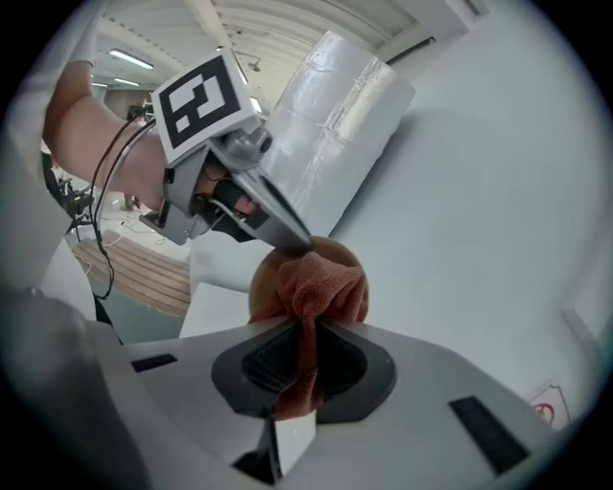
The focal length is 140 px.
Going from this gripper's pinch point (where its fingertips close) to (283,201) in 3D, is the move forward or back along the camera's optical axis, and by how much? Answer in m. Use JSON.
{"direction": "forward", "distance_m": 0.057}

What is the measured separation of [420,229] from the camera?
30.1 centimetres

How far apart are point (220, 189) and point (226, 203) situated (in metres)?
0.012

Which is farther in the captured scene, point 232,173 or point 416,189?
point 416,189

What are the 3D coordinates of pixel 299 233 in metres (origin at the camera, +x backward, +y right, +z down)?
(-0.133, -0.008, -0.010)

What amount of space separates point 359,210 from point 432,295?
1.212 feet

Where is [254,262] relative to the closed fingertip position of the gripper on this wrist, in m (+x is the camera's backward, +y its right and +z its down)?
(-0.366, -0.174, 0.008)

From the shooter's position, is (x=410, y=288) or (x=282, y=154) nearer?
(x=410, y=288)

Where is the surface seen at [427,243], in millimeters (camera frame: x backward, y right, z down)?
(-276, 275, -3)

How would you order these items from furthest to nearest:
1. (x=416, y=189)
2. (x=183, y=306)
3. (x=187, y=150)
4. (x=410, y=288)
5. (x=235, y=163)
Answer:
(x=183, y=306) → (x=416, y=189) → (x=410, y=288) → (x=235, y=163) → (x=187, y=150)

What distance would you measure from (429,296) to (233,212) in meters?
0.364

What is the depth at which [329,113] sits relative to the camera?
0.329m

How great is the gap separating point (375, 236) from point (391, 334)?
394 millimetres

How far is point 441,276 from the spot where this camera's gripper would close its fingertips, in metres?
0.307

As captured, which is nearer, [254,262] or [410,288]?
[410,288]

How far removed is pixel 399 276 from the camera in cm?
31.5

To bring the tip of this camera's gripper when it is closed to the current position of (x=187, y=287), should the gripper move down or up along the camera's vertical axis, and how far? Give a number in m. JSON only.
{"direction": "down", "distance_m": 0.341}

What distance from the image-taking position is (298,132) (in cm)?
35.4

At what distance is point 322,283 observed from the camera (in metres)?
0.100

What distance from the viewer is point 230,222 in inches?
5.83

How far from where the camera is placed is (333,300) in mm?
103

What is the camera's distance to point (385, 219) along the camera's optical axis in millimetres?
403

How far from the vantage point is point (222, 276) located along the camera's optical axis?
47.0 centimetres

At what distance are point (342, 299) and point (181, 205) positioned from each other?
13.9 cm

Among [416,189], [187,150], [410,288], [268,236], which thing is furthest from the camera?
[416,189]

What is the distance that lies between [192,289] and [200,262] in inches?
5.94

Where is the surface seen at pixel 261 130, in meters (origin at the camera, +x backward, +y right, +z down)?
(-0.113, -0.043, -0.108)
